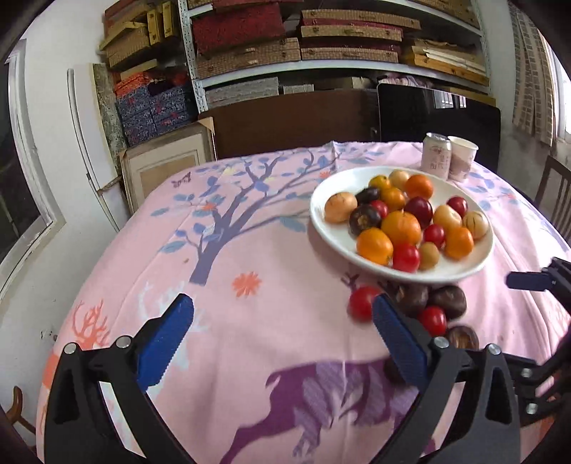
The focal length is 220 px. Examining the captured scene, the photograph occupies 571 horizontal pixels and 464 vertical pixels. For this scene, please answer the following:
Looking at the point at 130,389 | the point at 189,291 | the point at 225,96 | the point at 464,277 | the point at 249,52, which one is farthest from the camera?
the point at 225,96

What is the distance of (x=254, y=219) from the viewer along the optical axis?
1.058ft

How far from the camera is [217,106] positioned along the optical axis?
0.993m

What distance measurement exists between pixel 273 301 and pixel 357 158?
1.306 feet

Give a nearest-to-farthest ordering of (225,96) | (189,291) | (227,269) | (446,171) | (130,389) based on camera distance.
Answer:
1. (130,389)
2. (189,291)
3. (227,269)
4. (446,171)
5. (225,96)

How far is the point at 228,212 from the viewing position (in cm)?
35.3

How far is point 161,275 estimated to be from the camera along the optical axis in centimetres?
25.1

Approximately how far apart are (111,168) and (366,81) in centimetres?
162.1

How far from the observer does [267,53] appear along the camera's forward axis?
80.5cm

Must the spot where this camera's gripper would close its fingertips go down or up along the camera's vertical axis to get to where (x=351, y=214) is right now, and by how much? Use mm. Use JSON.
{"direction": "up", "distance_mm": 59}

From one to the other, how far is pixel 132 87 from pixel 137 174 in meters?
0.603

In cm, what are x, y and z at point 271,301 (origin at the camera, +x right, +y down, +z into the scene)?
(-1.1, 6.4, 20.7)

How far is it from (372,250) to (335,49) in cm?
113.3

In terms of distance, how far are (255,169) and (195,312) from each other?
360 mm

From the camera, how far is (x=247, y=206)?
0.357m

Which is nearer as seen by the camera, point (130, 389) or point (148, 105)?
point (130, 389)

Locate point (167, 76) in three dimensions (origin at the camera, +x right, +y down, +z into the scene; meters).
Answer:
(-0.784, -1.080, 1.055)

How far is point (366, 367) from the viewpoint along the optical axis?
14.1 centimetres

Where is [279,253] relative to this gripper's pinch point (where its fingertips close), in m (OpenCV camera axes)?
(-0.003, -0.013, 0.128)

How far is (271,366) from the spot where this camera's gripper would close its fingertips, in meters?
0.076

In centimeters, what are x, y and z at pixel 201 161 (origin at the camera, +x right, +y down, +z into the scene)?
(-42.6, -39.0, 105.7)

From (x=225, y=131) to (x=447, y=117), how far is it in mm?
1234

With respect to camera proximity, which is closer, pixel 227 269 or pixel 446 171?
pixel 227 269

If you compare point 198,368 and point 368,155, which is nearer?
point 198,368

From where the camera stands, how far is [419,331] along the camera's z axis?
0.235 ft

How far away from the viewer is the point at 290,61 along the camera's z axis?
0.840 meters

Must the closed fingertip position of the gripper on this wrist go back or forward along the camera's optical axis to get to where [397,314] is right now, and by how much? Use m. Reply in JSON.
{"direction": "back", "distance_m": 0.044}
